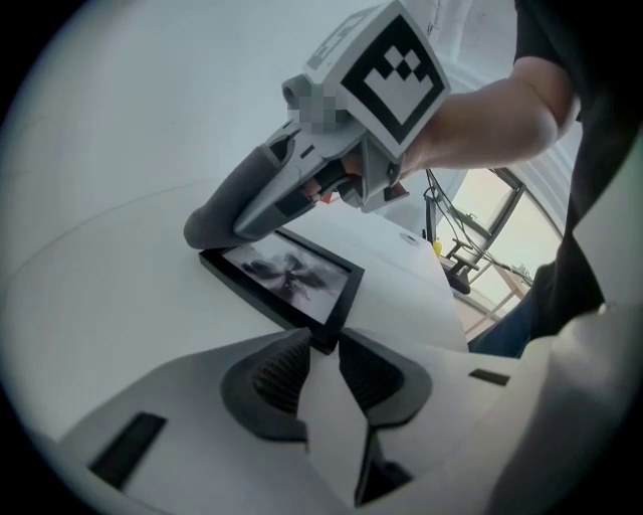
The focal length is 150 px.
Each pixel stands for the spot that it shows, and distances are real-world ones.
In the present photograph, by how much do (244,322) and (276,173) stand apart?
0.417ft

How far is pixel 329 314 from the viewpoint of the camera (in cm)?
13.3

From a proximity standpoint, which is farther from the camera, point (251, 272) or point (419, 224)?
point (419, 224)

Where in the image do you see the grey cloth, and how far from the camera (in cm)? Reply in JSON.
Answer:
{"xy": [229, 209], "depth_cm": 12.5}

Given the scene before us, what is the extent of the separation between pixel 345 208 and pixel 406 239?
0.19m

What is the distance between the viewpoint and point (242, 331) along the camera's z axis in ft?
0.34

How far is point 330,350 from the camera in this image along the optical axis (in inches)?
4.15

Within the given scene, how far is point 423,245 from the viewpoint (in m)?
0.39

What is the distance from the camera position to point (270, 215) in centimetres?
12.3

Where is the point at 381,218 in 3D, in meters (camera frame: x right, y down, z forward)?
(0.187, -0.121, 0.457)

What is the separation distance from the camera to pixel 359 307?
157mm

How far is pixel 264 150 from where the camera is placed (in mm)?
114

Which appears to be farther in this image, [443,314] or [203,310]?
[443,314]

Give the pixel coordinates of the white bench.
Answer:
(100, 292)

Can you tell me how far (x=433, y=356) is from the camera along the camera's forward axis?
0.412ft

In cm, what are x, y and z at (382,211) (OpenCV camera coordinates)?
(63.0, -47.7, 150.3)

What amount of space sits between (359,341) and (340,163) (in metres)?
0.12

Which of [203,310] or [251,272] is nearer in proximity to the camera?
[203,310]

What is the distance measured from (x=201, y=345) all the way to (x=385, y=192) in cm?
21.4
